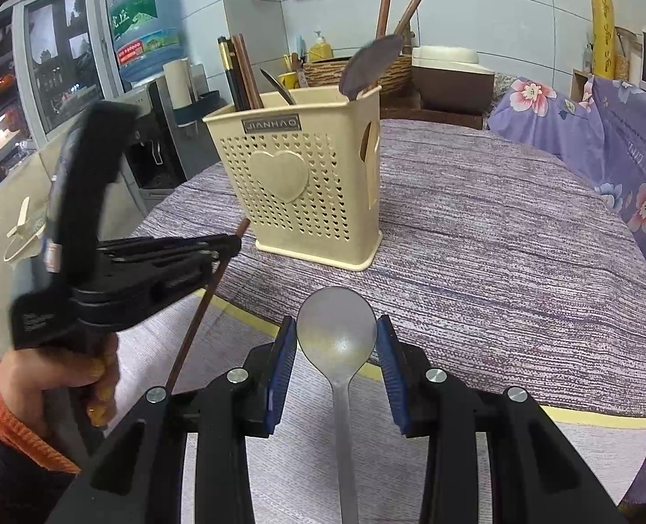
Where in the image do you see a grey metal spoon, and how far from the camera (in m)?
(338,327), 0.125 m

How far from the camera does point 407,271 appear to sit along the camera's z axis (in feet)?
0.822

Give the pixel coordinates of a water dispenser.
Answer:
[154, 110]

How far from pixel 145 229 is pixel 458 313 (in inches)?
17.97

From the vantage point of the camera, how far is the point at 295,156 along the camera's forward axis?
7.66 inches

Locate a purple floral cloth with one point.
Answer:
(629,151)

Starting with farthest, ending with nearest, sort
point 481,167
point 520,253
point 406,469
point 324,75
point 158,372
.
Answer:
point 324,75, point 481,167, point 520,253, point 158,372, point 406,469

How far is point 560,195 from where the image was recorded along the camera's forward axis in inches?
11.32

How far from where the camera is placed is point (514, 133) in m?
0.538

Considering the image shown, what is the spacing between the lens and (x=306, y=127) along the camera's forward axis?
0.173 m

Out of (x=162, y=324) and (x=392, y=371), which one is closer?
(x=392, y=371)

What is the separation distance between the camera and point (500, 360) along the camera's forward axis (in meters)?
0.169

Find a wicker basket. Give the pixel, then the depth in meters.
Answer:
(331, 67), 0.671 meters

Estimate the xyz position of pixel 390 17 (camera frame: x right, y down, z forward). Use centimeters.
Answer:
(25.9, -98.3, 76.9)

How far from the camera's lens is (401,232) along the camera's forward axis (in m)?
0.290

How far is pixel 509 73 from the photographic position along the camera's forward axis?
29.10 inches

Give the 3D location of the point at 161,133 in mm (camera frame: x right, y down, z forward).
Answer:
(-550, -425, 752)

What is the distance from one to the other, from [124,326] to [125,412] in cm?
16.7

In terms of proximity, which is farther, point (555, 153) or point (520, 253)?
point (555, 153)

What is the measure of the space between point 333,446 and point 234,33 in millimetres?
1122

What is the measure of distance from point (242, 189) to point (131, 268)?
15.6 centimetres
